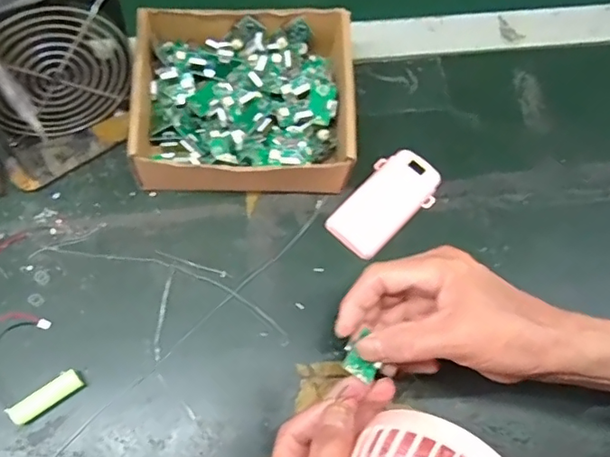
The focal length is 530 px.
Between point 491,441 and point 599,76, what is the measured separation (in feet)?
1.092

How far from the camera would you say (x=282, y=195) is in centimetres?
43.2

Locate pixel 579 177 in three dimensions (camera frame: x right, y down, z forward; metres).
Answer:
(0.221, -0.039, 0.472)

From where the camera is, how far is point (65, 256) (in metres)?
0.390

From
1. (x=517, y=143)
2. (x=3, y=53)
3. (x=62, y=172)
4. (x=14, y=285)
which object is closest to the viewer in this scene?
(x=3, y=53)

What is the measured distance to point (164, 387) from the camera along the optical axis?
359 mm

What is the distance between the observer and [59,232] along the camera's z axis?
39.7 centimetres

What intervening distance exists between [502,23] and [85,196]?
394 millimetres

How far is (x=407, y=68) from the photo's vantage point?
1.613ft

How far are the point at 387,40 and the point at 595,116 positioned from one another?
0.620 ft

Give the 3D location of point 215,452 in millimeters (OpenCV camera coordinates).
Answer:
(-61, 154, 350)

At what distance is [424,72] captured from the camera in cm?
49.2

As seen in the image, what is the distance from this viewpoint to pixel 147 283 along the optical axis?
0.389 m

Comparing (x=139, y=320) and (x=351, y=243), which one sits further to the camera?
(x=351, y=243)

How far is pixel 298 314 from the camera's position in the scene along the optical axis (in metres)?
0.395

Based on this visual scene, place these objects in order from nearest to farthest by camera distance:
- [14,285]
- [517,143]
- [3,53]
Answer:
[3,53], [14,285], [517,143]

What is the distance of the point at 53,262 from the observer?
15.22 inches

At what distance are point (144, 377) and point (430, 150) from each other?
0.300 m

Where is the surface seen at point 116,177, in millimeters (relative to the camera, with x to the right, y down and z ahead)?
(-153, -41, 422)

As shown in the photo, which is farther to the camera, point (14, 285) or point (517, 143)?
point (517, 143)

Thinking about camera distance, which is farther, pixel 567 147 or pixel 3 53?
pixel 567 147

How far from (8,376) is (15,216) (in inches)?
4.94

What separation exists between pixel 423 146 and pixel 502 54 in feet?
0.364
